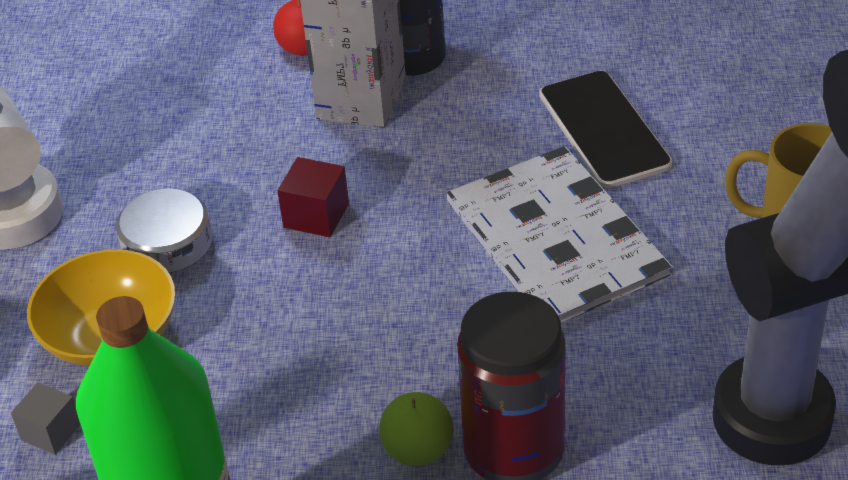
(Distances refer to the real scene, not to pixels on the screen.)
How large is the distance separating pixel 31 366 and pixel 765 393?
0.63 metres

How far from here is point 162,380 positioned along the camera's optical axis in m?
1.04

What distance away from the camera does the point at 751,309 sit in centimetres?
119.2

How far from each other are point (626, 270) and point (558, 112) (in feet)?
0.75

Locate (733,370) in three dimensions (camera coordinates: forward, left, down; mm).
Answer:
(1316, -252, 106)

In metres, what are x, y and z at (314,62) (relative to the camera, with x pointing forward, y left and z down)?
(1.570, 0.107, -0.173)

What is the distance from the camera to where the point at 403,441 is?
1.27 m

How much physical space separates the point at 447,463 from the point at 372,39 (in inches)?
17.23

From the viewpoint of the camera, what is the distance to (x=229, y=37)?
1.73 metres

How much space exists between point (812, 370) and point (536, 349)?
0.22 meters

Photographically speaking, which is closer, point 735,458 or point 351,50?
point 735,458

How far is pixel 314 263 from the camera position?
147.9 cm

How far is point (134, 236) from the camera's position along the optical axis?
1.47m

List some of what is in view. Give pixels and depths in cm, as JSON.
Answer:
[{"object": "phone", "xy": [605, 129], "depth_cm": 157.6}, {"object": "bowl", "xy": [83, 293], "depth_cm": 145.0}]

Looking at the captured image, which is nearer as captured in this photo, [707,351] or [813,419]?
[813,419]

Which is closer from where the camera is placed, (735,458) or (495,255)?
(735,458)

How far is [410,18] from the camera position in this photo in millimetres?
1608

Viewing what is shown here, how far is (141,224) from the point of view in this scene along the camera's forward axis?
1.48m
